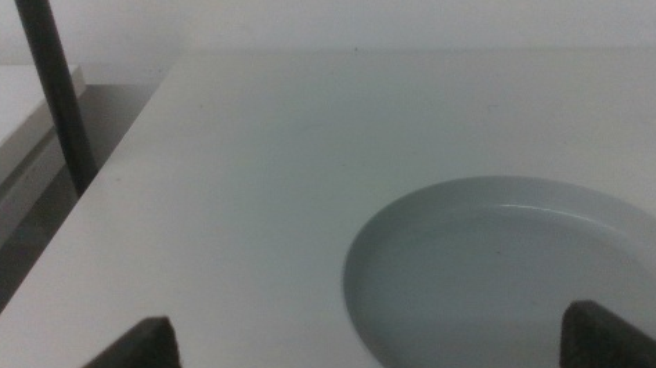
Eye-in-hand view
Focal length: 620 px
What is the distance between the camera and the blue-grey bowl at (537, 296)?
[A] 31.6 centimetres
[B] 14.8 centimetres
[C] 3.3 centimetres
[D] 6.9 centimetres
A
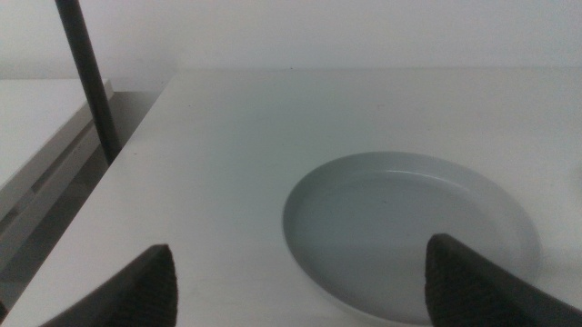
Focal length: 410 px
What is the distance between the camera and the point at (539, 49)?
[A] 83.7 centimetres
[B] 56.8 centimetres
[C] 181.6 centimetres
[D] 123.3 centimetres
B
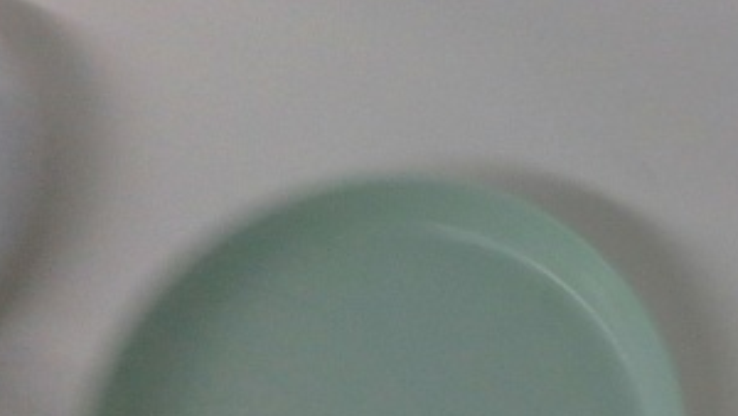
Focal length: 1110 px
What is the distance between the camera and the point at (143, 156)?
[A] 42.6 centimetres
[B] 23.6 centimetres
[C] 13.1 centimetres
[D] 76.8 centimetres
A
